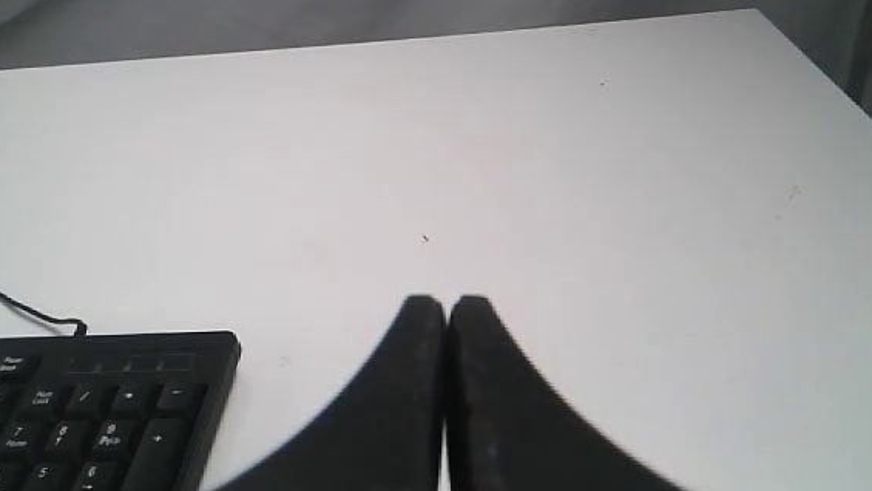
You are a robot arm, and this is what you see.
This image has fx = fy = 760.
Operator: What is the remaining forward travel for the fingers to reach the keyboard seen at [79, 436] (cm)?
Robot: 14.5cm
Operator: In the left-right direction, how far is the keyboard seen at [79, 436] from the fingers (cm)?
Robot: left by 13.9cm
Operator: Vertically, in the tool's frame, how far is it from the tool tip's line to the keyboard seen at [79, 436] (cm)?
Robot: down by 12.4cm
